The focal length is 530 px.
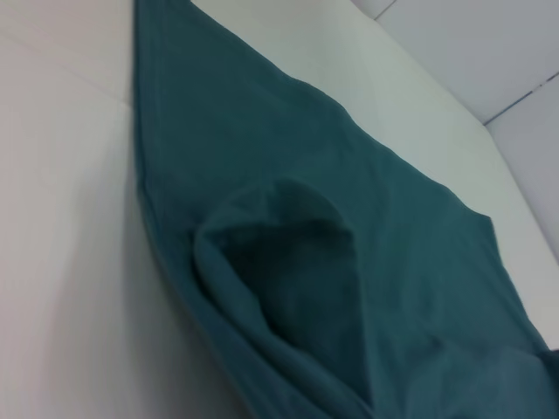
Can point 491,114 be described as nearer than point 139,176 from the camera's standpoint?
No

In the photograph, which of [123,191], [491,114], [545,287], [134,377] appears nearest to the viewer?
[134,377]

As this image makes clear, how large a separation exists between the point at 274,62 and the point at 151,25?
0.152 m

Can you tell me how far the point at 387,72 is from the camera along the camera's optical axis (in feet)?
2.550

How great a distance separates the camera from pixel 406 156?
0.622m

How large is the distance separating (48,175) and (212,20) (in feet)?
0.840

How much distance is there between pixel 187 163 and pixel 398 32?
2.372 feet

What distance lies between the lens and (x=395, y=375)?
0.342 m

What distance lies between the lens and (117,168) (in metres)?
0.271

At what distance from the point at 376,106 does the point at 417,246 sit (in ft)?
0.746

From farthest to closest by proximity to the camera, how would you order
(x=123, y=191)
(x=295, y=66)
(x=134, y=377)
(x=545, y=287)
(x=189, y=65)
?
1. (x=545, y=287)
2. (x=295, y=66)
3. (x=189, y=65)
4. (x=123, y=191)
5. (x=134, y=377)

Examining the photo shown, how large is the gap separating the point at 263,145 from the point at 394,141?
27.7 centimetres

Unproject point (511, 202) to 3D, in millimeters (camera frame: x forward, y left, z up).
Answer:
(891, -394, 18)

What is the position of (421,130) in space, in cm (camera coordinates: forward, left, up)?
(73.6, -20.3, 11.4)

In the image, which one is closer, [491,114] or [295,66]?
[295,66]

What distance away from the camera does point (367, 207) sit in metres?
0.458

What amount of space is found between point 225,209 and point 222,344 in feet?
0.274

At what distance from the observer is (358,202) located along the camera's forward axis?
45.2cm

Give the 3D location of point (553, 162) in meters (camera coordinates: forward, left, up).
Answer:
(0.981, -0.510, 0.091)

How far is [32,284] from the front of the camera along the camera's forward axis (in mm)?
205

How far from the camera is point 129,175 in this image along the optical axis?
0.275 metres

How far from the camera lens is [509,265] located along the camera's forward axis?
26.79 inches

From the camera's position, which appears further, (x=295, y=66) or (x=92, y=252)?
(x=295, y=66)
